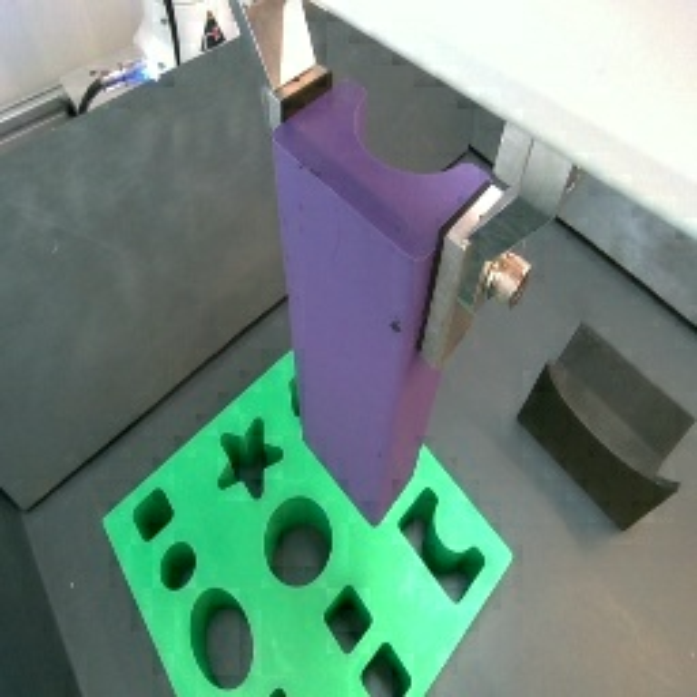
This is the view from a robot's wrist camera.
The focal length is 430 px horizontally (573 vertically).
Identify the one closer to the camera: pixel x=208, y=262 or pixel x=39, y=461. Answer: pixel x=39, y=461
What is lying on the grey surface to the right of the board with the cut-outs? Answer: A dark block with a curved hollow is lying to the right of the board.
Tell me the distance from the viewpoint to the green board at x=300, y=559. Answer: 36.2 centimetres
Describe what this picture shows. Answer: A gripper holds a long purple block with a curved notch above a green board with variously shaped holes, with a dark curved block lying nearby.
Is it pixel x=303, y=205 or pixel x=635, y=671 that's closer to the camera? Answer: pixel x=303, y=205
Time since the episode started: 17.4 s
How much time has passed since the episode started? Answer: 17.4 s
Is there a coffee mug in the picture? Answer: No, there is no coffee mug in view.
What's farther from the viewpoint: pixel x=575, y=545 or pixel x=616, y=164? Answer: pixel x=575, y=545
